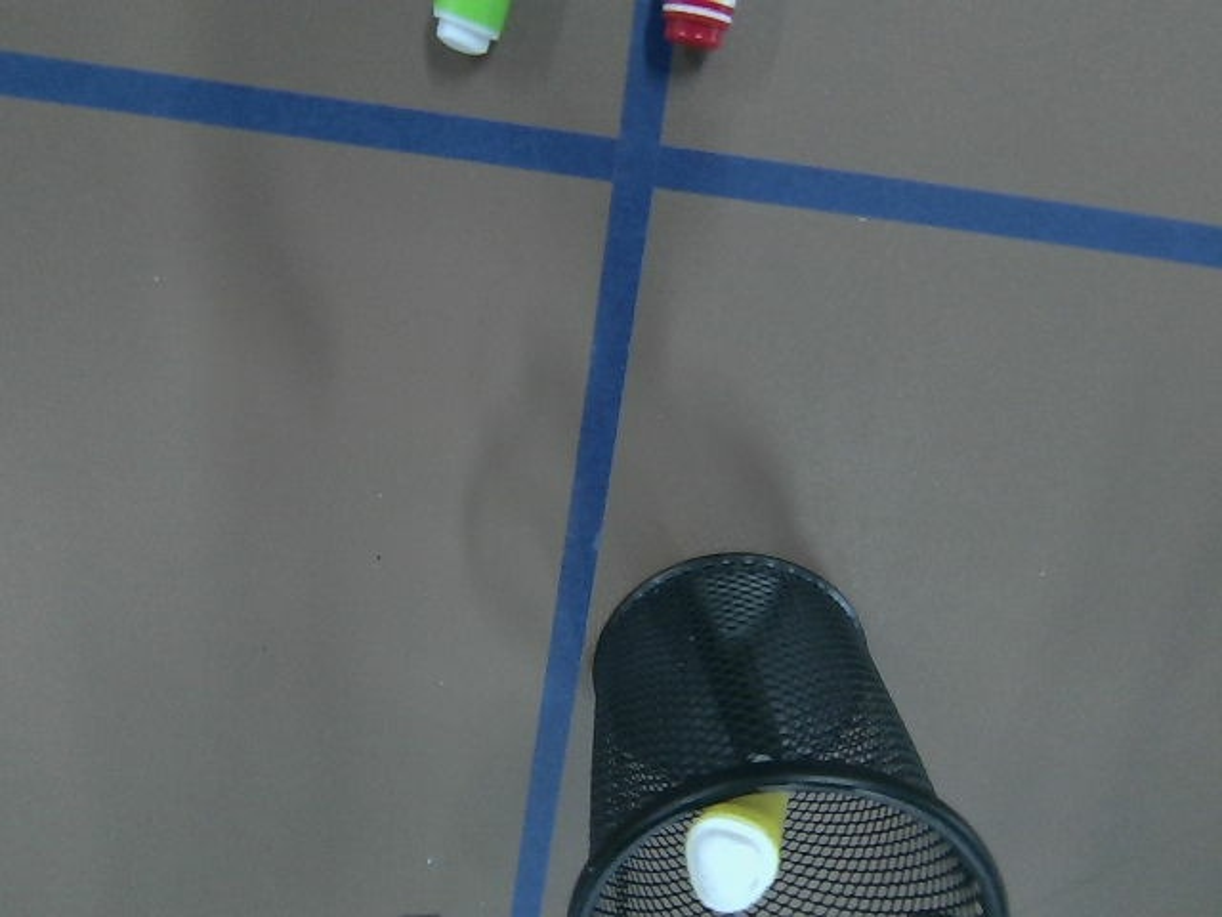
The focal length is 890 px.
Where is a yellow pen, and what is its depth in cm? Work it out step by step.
Position in the image: (732, 856)
Endpoints: (684, 844), (779, 855)
Span in pixels = sqrt((779 - 684)^2 + (855 - 844)^2) = 96 px
Real span: about 1.7 cm
Depth = focal length * real span / span in pixels = 890 * 1.7 / 96 = 15.8 cm
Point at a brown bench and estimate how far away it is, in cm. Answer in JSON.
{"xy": [268, 478], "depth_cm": 24.5}
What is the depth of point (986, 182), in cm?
21.6
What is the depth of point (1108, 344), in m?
0.23
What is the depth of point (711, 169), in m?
0.22
